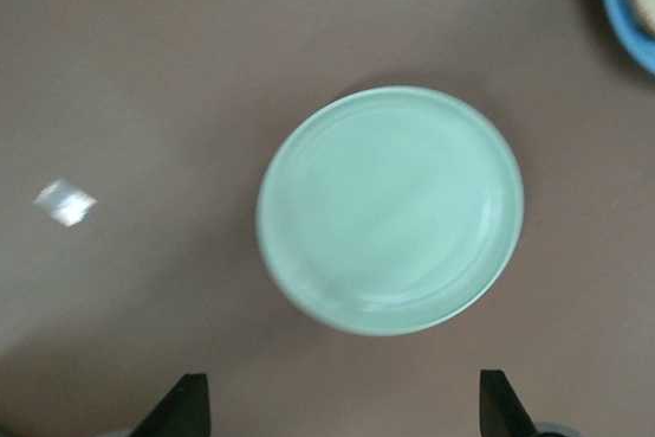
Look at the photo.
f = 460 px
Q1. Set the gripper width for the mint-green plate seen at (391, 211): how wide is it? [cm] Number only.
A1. 20.5

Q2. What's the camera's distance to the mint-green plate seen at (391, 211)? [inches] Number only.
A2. 14.4

